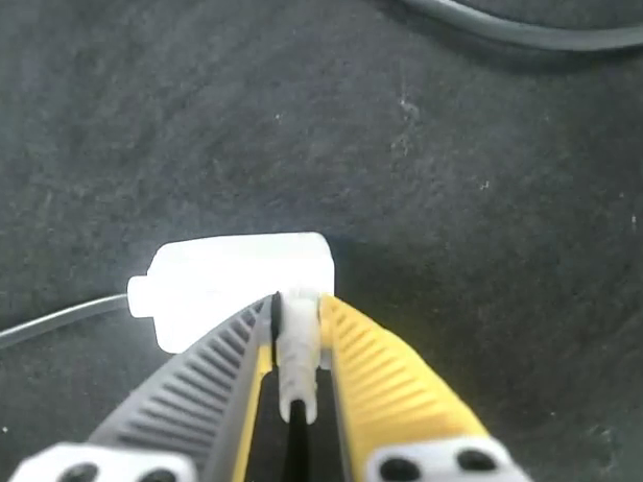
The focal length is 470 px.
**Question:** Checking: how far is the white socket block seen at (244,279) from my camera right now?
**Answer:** Close to 13.4 centimetres.

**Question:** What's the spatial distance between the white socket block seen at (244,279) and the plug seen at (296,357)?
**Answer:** ~2.8 centimetres

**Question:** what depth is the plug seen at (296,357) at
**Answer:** Looks like 11.9 centimetres.

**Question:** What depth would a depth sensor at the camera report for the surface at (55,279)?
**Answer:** Estimated at 13.3 centimetres.

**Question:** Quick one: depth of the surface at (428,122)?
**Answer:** About 11.6 centimetres from the camera.

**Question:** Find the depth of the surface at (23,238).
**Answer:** Approximately 12.7 centimetres.

